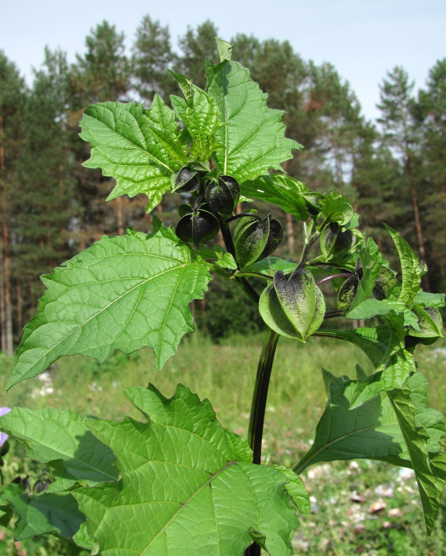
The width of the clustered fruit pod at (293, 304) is 27 millimetres.
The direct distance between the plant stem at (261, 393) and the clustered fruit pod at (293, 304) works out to 64 millimetres.
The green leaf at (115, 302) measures 57 millimetres across.
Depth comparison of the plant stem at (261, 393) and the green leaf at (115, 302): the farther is the plant stem.
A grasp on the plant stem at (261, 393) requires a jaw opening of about 7 millimetres.
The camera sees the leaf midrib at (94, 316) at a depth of 282 millimetres.
